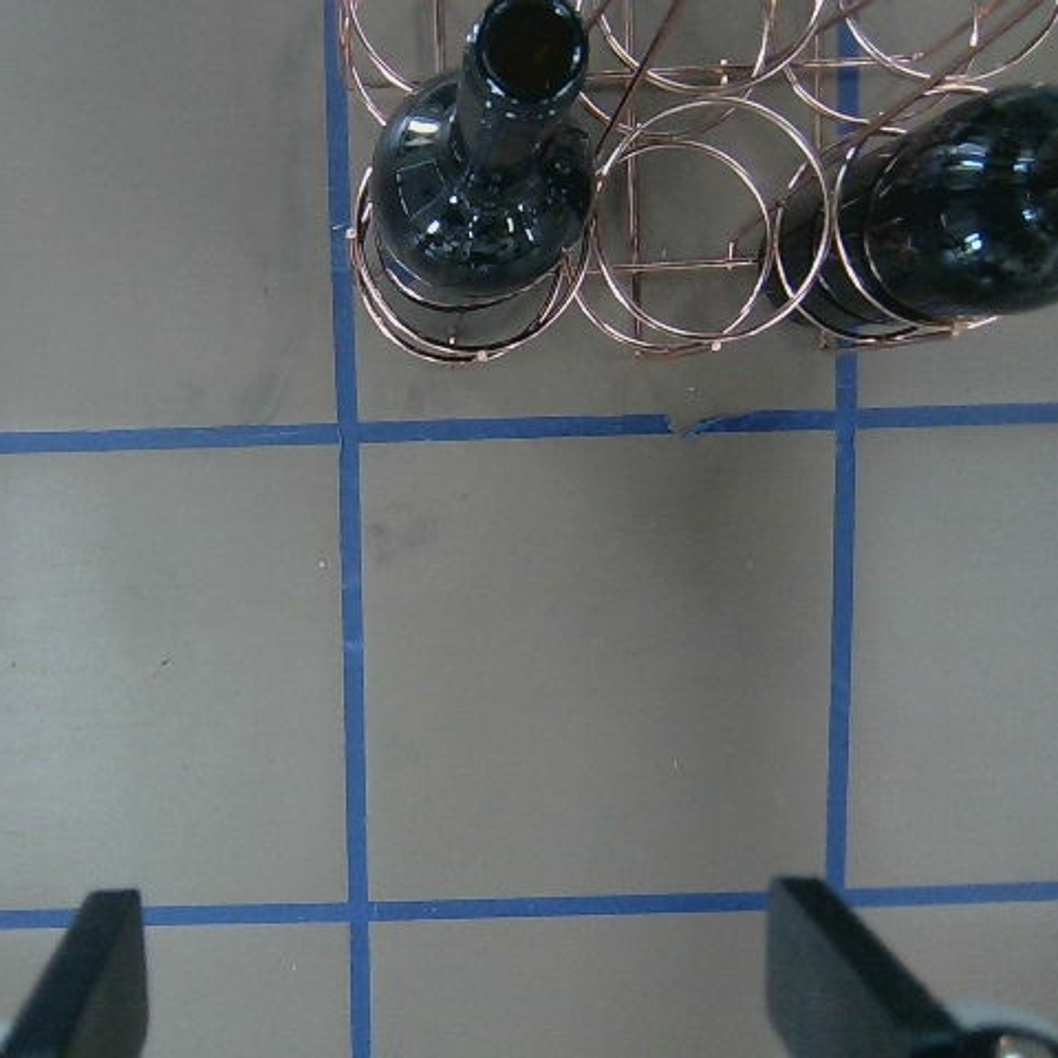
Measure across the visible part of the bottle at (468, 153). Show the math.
True span ≈ 6.6 cm
Edge pixels: (376, 157), (588, 150)
Span in pixels = √((588 - 376)² + (157 - 150)²) = 212 px
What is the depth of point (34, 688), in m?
0.501
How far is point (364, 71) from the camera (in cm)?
47.1
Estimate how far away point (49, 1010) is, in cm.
11.2
